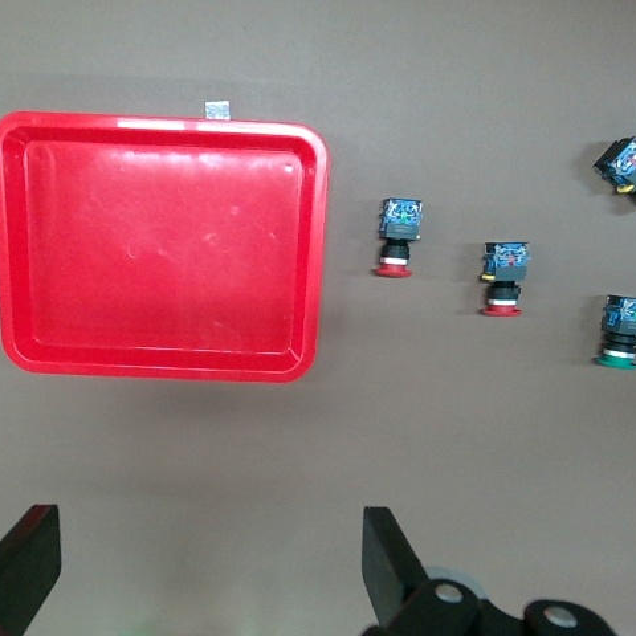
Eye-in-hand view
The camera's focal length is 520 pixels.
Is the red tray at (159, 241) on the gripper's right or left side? To bring the tool in line with the red tray at (159, 241), nudge it left.
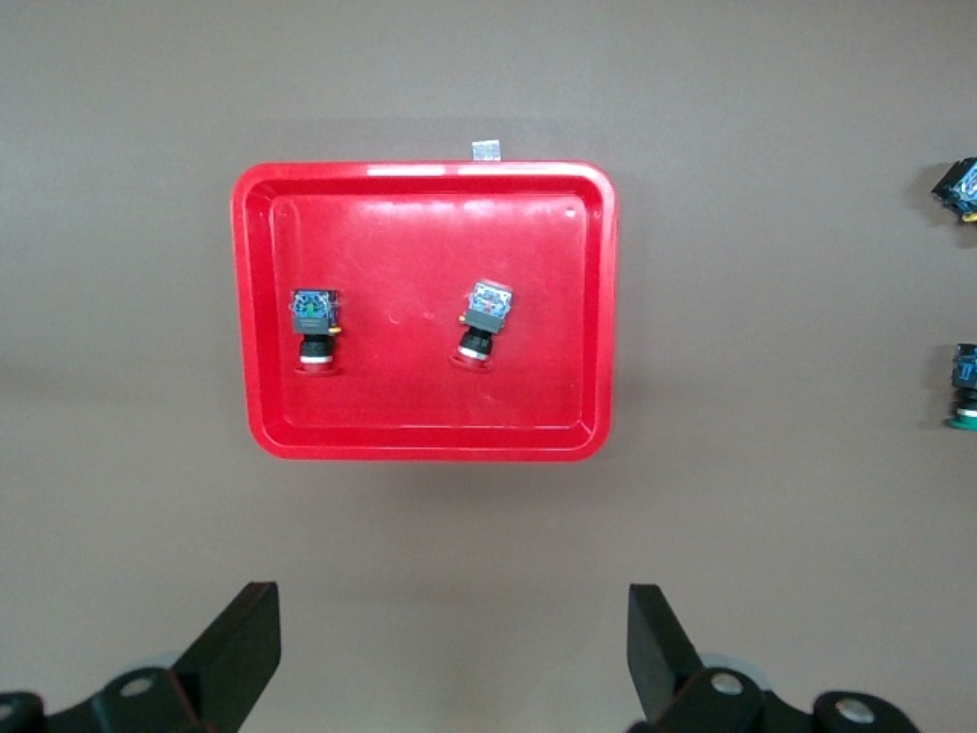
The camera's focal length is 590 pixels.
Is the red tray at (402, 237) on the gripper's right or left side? To bring the tool in line with the red tray at (402, 237), nudge it left.
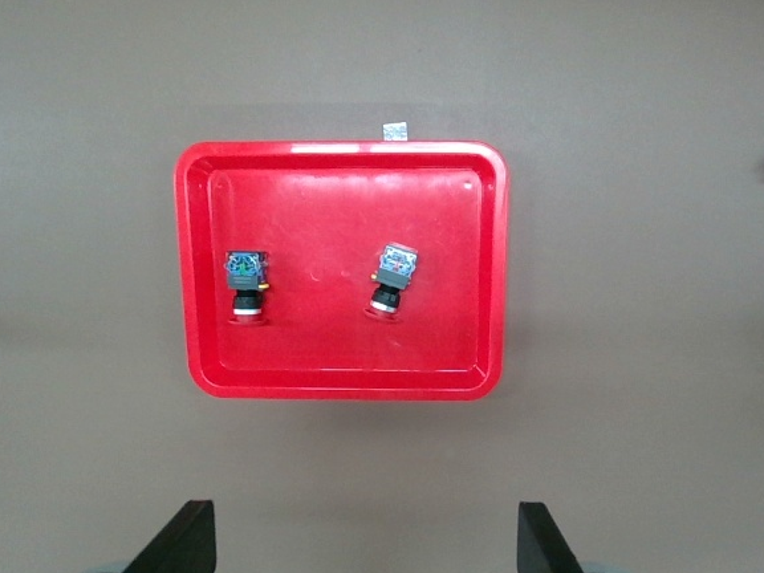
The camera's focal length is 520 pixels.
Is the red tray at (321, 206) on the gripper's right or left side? To bring the tool in line with the red tray at (321, 206), nudge it left.
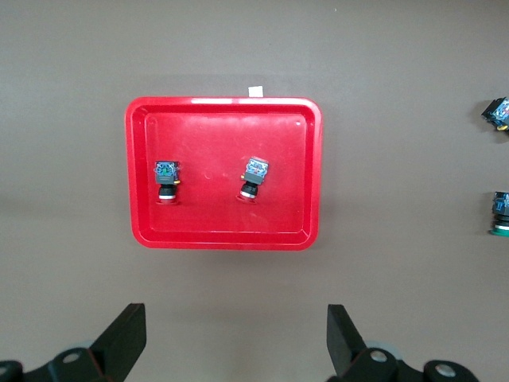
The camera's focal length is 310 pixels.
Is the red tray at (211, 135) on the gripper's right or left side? To bring the tool in line with the red tray at (211, 135), nudge it left.
